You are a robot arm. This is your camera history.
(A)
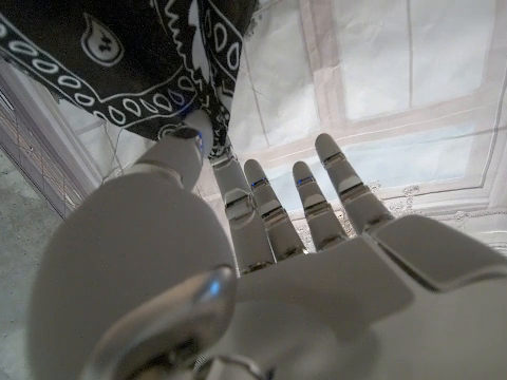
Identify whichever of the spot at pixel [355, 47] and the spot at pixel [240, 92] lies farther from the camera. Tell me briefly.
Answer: It's the spot at pixel [240, 92].
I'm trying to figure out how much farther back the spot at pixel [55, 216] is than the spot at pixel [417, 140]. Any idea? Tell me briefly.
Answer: It's 0.322 m deeper.
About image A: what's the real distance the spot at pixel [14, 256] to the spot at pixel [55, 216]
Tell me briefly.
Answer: Roughly 0.149 m in a straight line.
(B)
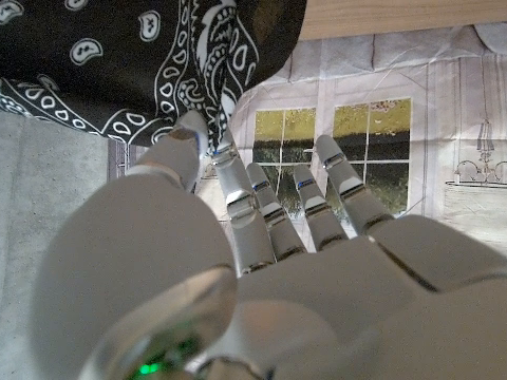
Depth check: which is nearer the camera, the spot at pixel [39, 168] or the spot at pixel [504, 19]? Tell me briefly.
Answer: The closer one is the spot at pixel [504, 19].
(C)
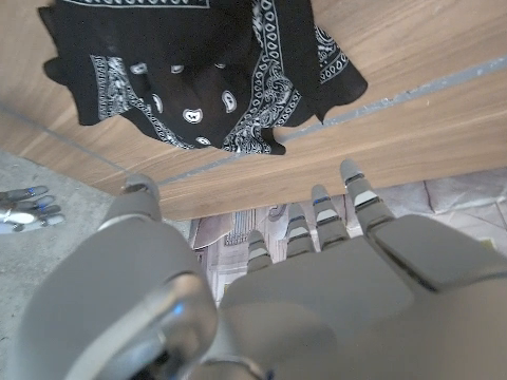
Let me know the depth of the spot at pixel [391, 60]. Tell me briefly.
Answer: It's about 0.243 m away.
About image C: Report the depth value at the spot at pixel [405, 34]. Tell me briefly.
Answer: 0.224 m or so.
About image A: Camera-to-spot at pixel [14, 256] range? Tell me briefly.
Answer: Maybe 0.647 m.
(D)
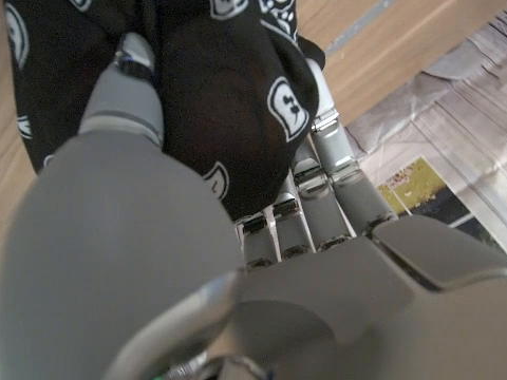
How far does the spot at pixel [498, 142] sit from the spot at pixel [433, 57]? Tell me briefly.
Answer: Somewhere around 0.185 m.
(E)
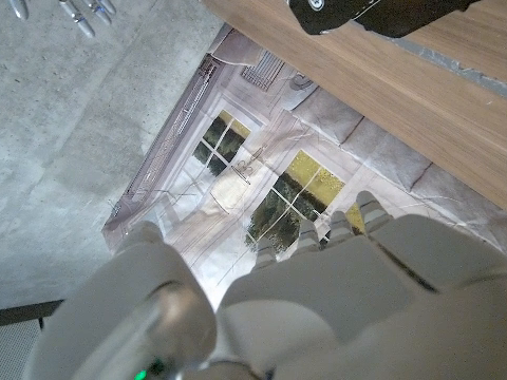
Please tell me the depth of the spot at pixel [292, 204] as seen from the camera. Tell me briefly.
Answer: Approximately 0.612 m.
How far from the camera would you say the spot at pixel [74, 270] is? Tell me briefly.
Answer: It's roughly 1.275 m from the lens.
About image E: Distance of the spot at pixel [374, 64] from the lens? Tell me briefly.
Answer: Around 0.401 m.
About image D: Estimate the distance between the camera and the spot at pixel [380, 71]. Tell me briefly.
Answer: About 0.394 m from the camera.
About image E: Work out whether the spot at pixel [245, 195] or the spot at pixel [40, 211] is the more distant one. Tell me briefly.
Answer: I think the spot at pixel [40, 211].
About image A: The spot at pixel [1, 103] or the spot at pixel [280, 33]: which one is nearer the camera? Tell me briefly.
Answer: That's the spot at pixel [280, 33].
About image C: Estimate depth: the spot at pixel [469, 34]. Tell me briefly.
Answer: It's 0.204 m away.
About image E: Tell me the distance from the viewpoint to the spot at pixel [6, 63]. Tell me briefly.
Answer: I'd say 0.685 m.
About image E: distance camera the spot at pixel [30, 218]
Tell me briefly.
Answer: Close to 0.974 m.
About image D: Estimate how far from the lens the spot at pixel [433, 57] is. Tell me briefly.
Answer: That's 0.446 m.
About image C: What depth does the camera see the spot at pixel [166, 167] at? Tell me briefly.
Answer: 0.575 m or so.
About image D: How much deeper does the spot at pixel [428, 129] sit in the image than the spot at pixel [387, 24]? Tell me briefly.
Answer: Estimated 0.144 m.
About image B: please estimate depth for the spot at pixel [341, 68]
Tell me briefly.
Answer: Approximately 0.528 m.
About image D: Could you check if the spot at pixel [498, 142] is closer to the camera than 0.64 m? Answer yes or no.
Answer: yes
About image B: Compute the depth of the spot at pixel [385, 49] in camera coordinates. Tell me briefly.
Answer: It's about 0.493 m away.
